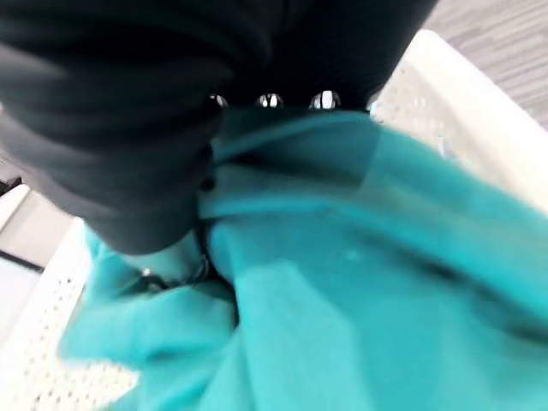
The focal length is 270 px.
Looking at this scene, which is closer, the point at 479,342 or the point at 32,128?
the point at 32,128

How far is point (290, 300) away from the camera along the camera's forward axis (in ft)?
0.279

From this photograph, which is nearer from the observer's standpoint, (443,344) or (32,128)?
(32,128)

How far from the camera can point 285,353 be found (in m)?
0.078

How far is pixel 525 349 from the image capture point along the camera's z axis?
0.083m

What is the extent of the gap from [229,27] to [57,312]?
215 mm

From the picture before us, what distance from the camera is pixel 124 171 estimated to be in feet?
0.199

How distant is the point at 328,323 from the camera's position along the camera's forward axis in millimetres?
82

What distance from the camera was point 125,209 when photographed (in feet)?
0.232

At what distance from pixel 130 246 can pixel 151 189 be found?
0.082 feet

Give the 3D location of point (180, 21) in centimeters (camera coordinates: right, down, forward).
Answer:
(-1.5, -3.5, 4.9)

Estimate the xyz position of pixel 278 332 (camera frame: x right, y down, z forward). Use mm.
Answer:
(5, 34, 80)

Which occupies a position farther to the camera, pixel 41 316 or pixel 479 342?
pixel 41 316

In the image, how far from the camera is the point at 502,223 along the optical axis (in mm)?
96

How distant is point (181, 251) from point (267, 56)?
0.062 meters

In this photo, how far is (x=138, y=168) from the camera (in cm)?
6.1

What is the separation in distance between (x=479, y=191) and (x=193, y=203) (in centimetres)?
10.2
